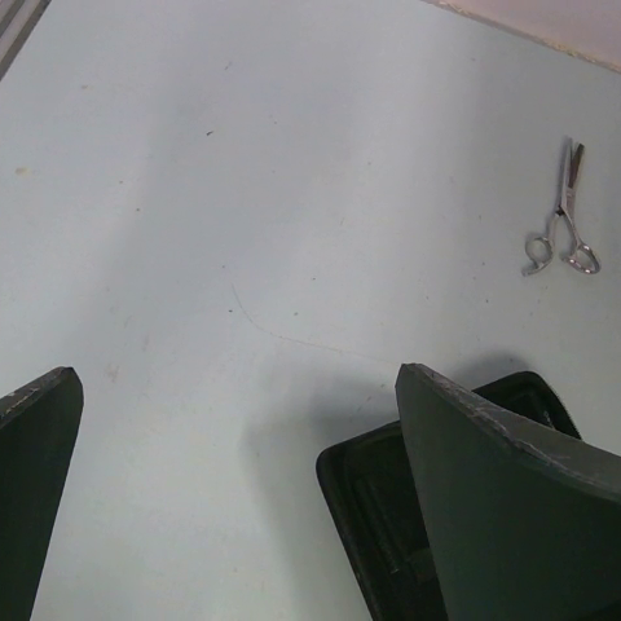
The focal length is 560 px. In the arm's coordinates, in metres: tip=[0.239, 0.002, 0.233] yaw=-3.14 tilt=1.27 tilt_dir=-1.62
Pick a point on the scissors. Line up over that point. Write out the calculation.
Scissors: pixel (580, 258)
Where the gripper would land: (189, 476)
Offset right in the image ≈ 0.330 m
Offset up in the image ≈ 0.184 m
Image right, in the arm's axes = (cos(yaw), sin(yaw)) = (cos(-3.14), sin(-3.14)) = (-1.000, -0.002)
Image up, in the arm's axes = (-sin(yaw), cos(yaw)) = (0.002, -1.000)
Move = offset right × image right + offset up × image up = 0.330 × (-1.000, -0.002) + 0.184 × (0.002, -1.000) = (-0.330, -0.185) m
Target = tip + move = (0.239, 0.002) + (-0.330, -0.185) = (-0.091, -0.183) m
Distance to move = √((-0.330)² + (-0.185)²) = 0.378 m
Already lined up (within 0.02 m)? 0.378 ≥ 0.02, so no
